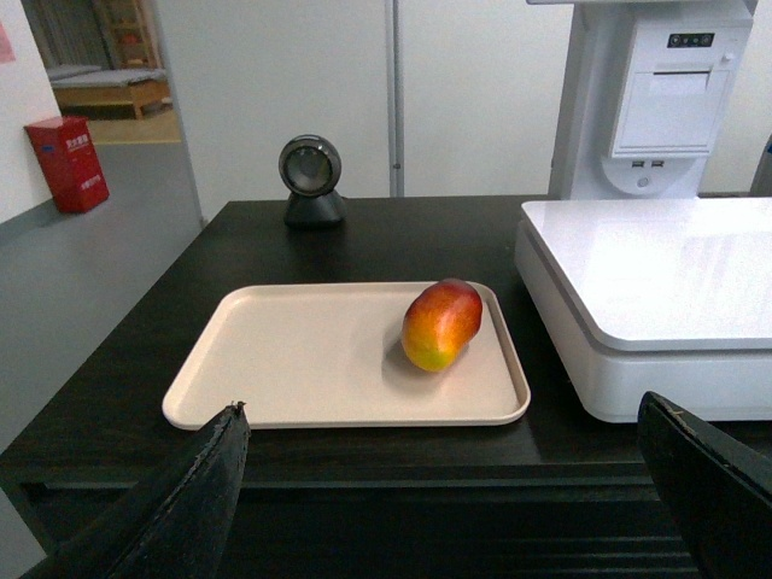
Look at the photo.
Question: Measured from the camera, what are the coordinates of the mango along x forward, y right, z down? Please use centimetres.
Answer: (42.3, 4.0, 1.6)

